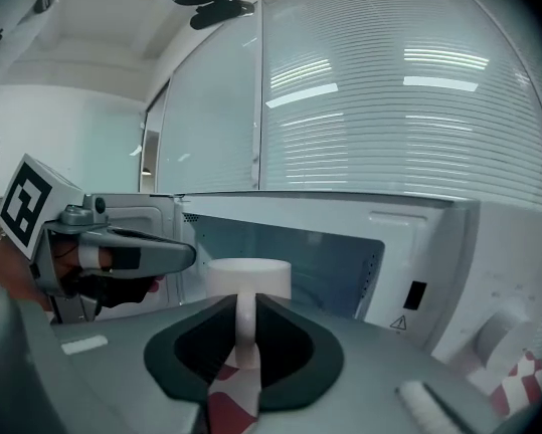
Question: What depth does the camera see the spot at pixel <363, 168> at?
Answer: 13.8 in.

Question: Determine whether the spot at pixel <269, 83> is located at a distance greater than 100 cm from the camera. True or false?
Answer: False

